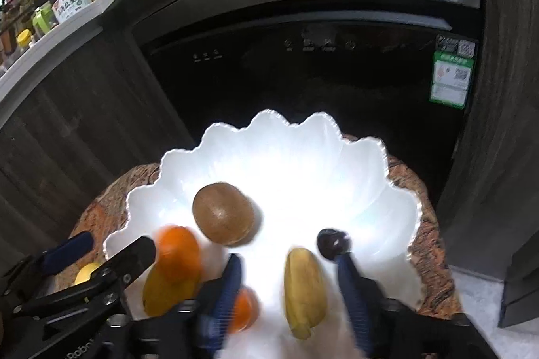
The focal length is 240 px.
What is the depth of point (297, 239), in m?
0.224
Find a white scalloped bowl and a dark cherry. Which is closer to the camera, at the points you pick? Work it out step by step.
White scalloped bowl: pixel (310, 180), depth ≈ 24.0 cm
Dark cherry: pixel (332, 242), depth ≈ 19.0 cm
Comparison: 19.0 < 24.0
Closer: dark cherry
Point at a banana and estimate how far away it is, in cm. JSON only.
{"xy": [304, 285], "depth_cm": 17.2}
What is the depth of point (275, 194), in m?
0.256
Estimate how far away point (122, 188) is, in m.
0.365
